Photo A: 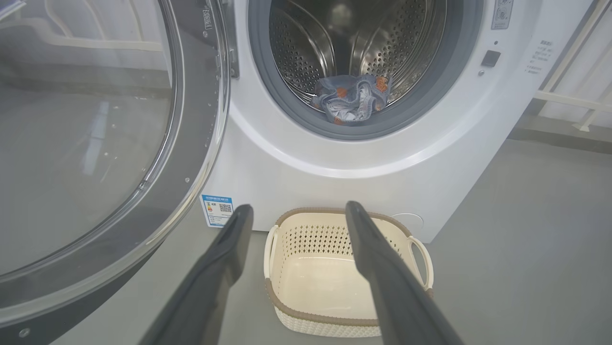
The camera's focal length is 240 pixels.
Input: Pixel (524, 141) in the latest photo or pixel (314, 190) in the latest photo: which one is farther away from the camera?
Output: pixel (524, 141) in the latest photo
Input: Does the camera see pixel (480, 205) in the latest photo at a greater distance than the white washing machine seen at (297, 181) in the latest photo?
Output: yes
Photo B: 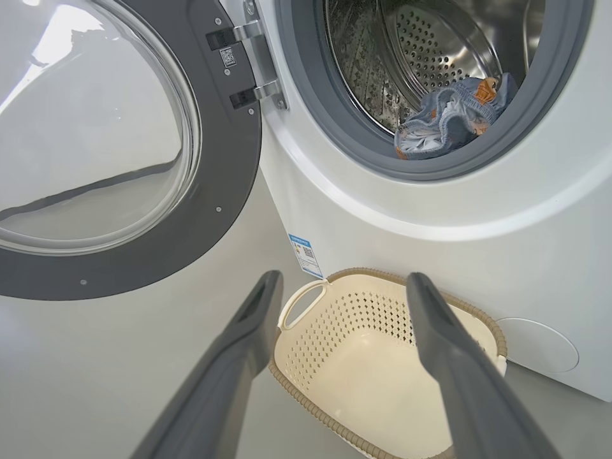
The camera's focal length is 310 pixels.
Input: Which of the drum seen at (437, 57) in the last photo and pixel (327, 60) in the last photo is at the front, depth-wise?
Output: pixel (327, 60) in the last photo
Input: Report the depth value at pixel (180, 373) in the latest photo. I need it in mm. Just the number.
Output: 567
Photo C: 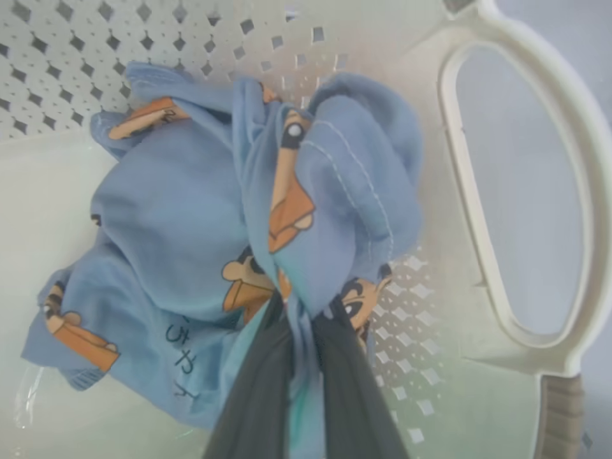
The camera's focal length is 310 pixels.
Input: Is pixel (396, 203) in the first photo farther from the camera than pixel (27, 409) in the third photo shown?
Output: yes
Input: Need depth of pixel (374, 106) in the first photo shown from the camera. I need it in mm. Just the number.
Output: 420
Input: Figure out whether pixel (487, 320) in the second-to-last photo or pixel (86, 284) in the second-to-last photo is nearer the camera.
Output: pixel (487, 320) in the second-to-last photo
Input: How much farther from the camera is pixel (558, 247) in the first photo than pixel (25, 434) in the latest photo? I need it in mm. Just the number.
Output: 473
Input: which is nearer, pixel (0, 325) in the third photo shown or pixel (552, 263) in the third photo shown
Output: pixel (0, 325) in the third photo shown
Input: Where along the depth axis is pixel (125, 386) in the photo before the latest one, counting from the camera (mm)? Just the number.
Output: 574
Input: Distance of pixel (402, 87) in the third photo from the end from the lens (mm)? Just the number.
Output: 416
